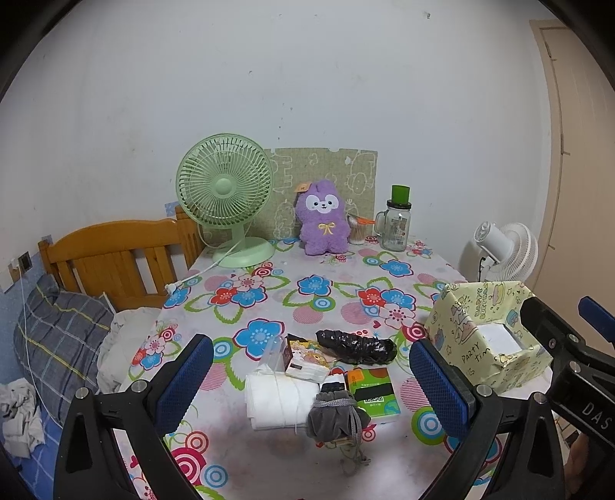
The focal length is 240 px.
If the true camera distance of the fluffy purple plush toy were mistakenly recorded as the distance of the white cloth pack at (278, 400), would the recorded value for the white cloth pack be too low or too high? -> too high
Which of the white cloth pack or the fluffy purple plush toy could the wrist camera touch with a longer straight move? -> the fluffy purple plush toy
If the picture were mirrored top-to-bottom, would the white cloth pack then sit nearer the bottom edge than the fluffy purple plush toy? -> no
